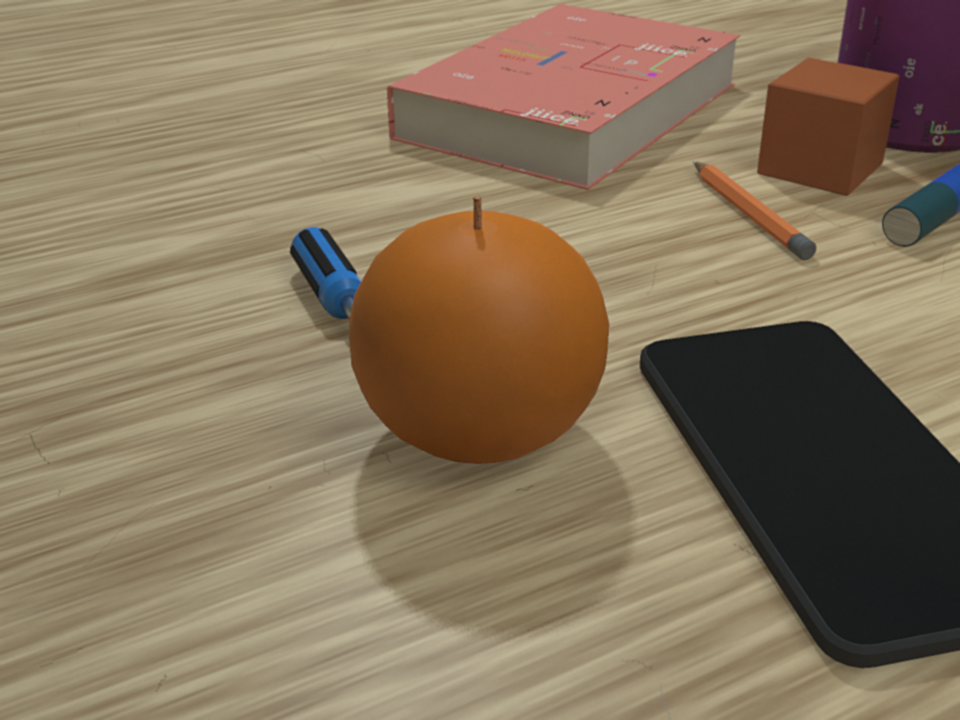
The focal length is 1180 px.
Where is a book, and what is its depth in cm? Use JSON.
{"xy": [563, 93], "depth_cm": 58.6}
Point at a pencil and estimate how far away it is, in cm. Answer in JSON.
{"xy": [757, 211], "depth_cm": 52.2}
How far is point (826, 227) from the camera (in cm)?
52.3
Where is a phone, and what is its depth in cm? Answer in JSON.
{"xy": [824, 483], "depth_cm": 35.8}
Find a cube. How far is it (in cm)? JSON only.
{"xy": [826, 125], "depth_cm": 54.0}
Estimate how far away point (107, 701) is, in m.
0.299
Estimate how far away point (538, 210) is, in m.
0.540
